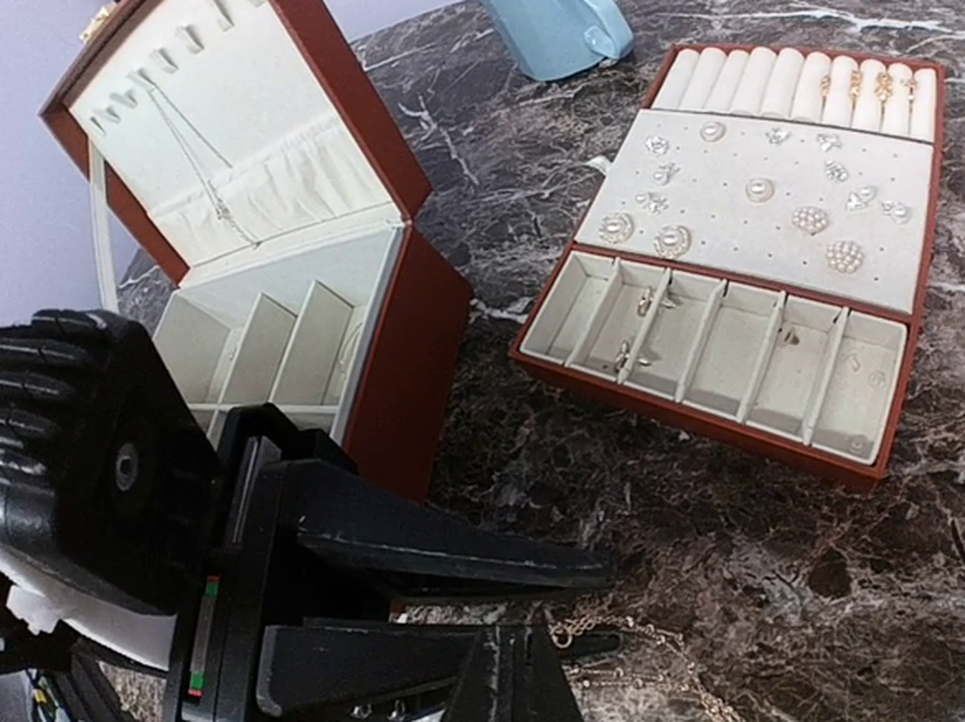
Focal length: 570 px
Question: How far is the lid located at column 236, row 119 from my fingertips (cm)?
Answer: Measured at the fingertips, my distance to the lid located at column 236, row 119 is 28.3 cm.

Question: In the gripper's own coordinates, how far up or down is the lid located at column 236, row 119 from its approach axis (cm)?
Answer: In the gripper frame, the vertical correction needed to align with the lid located at column 236, row 119 is 9.3 cm up.

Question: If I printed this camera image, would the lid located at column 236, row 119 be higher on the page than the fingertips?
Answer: Yes.

